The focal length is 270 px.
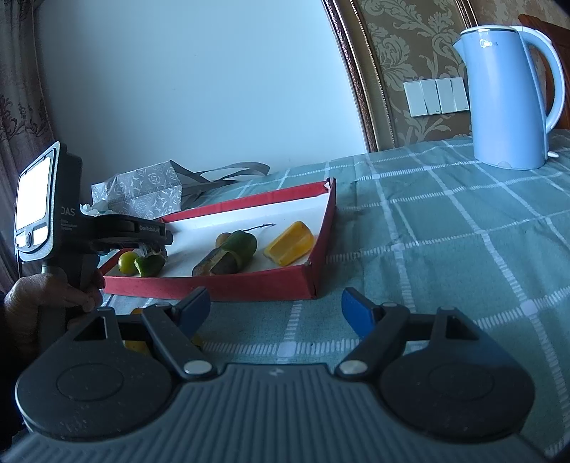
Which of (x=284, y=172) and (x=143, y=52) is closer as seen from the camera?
(x=284, y=172)

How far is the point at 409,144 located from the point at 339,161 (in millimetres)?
210

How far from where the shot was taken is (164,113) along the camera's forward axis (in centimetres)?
77.5

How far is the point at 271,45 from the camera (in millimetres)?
617

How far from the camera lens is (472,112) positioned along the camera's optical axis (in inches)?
13.14

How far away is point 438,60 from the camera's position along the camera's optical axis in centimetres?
47.2

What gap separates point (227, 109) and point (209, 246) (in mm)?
537

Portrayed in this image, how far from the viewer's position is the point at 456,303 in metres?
0.151

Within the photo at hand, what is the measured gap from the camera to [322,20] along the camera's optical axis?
21.72 inches

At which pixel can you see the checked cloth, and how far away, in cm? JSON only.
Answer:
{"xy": [445, 249], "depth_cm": 20.5}

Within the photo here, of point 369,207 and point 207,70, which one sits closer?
point 369,207

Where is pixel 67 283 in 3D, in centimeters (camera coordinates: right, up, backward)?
(-16.0, -4.3, -15.3)

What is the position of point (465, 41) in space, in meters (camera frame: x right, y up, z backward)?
(0.306, 0.300, -0.264)

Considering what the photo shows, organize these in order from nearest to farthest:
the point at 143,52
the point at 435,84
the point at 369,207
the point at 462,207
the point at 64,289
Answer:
the point at 64,289 → the point at 462,207 → the point at 369,207 → the point at 435,84 → the point at 143,52

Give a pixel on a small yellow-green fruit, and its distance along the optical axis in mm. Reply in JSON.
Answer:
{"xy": [128, 261], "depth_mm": 339}

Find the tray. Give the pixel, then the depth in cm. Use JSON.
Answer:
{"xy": [228, 285], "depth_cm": 22.0}

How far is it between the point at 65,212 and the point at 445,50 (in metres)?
0.787

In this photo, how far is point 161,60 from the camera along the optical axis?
2.264 feet

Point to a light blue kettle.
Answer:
(509, 95)

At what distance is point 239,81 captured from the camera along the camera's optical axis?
68.6 cm

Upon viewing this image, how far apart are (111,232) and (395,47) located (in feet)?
2.238
